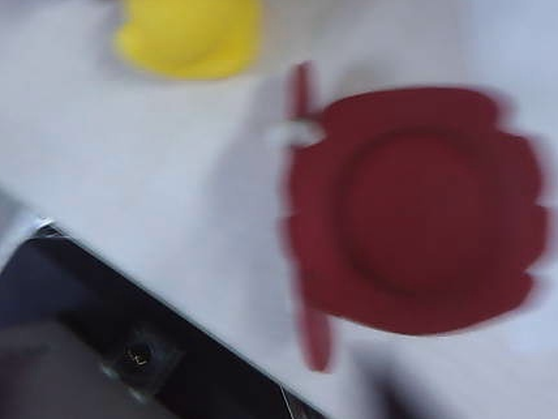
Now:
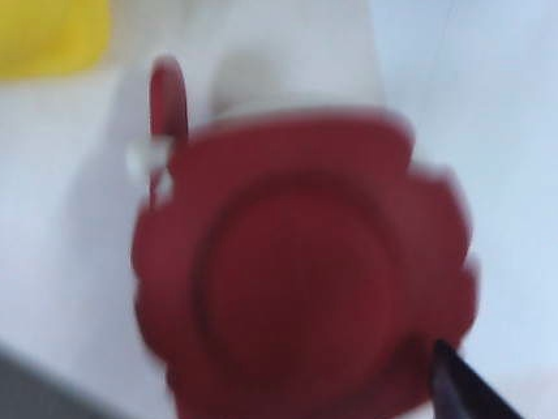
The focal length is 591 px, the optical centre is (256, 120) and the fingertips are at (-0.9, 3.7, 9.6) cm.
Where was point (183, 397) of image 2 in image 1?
[312, 296]
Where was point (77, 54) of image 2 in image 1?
[231, 61]
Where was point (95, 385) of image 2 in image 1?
[222, 326]
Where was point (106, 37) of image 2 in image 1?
[253, 51]
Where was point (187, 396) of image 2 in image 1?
[317, 294]
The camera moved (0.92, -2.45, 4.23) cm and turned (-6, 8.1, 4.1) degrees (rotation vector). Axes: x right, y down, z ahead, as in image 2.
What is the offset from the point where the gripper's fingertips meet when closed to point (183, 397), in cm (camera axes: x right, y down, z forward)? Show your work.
In image 1: (312, 296)
Lens distortion: small
Corrected for the turn = (312, 296) rotated by (6, -8.1, -4.1) degrees = (238, 228)
Parallax in y = 228 - 397 = -169 px
Pixels from centre = 228 - 120 = 108 px
Depth = (focal length · move down - pixels from centre · move ahead) / parallax = (591 · (-2.45) - 108 · 4.23) / (-169) = (-1447.95 - 456.84) / (-169) = -1904.79 / (-169) = 11.3 cm
Right of the camera = (x - centre x) · depth / focal length = (183 - 256) · 11.3 / 591 = -1.4 cm
Down from the camera = (y - centre y) · depth / focal length = (397 - 120) · 11.3 / 591 = 5.3 cm
Offset = (right, down, depth) - fingertips = (-1.4, 5.3, 11.3) - (-0.9, 3.7, 9.6) = (-0.5, 1.6, 1.7) cm
Between the fingers? no
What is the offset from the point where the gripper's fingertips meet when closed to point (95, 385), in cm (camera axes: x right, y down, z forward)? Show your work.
In image 1: (222, 326)
Lens distortion: small
Corrected for the turn = (222, 326) rotated by (6, -8.1, -4.1) degrees = (152, 266)
Parallax in y = 266 - 385 = -119 px
Pixels from centre = 266 - 120 = 146 px
Depth = (focal length · move down - pixels from centre · move ahead) / parallax = (591 · (-2.45) - 146 · 4.23) / (-119) = (-1447.95 - 617.58) / (-119) = -2065.53 / (-119) = 17.4 cm
Right of the camera = (x - centre x) · depth / focal length = (95 - 256) · 17.4 / 591 = -4.7 cm
Down from the camera = (y - centre y) · depth / focal length = (385 - 120) · 17.4 / 591 = 7.8 cm
Offset = (right, down, depth) - fingertips = (-4.7, 7.8, 17.4) - (-0.9, 3.7, 9.6) = (-3.8, 4.1, 7.8) cm
Between the fingers? no
